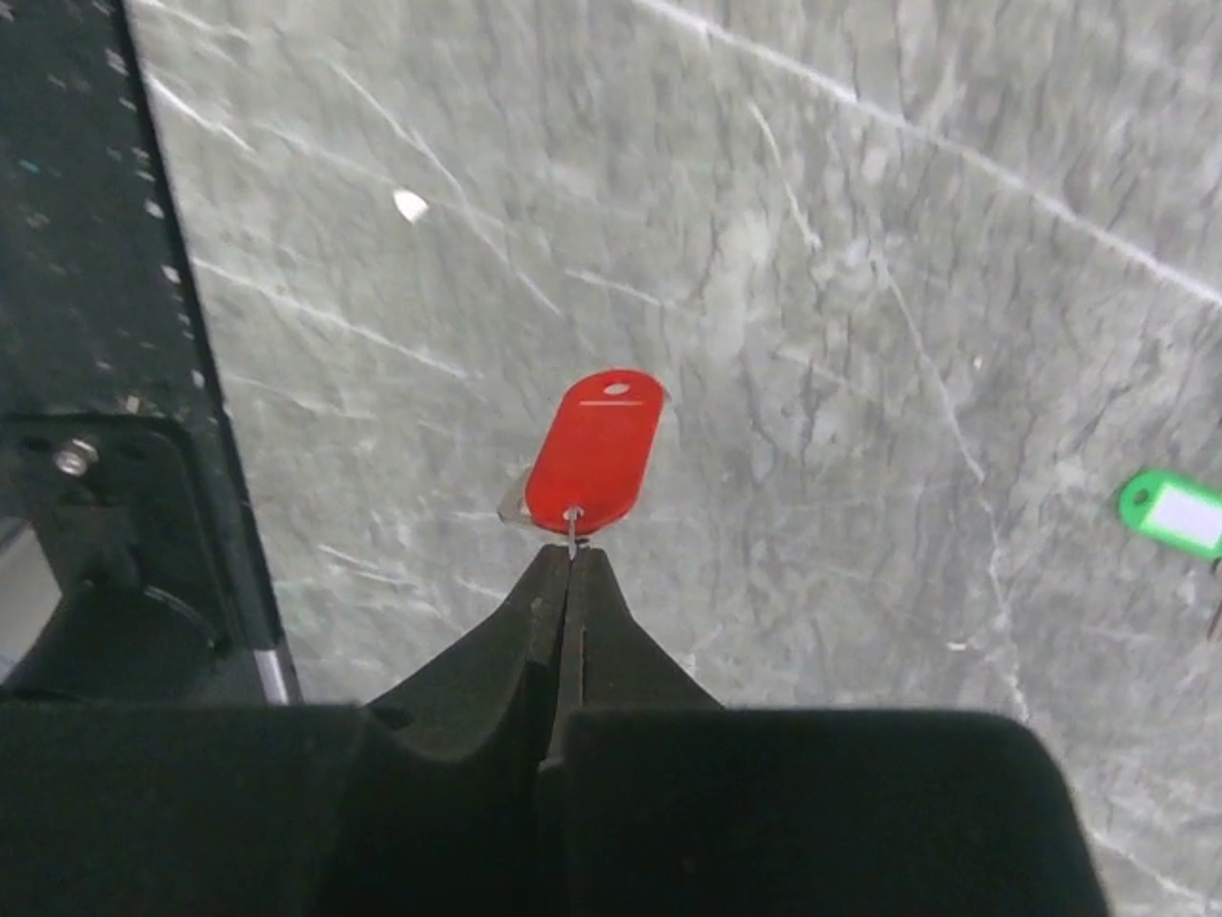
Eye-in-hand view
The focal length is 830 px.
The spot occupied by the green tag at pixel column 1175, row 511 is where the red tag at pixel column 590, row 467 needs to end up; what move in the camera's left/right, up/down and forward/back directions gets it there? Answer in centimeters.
Right: 19.8 centimetres / down: 1.7 centimetres / forward: 11.6 centimetres

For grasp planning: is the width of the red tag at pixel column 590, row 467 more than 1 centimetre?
Yes

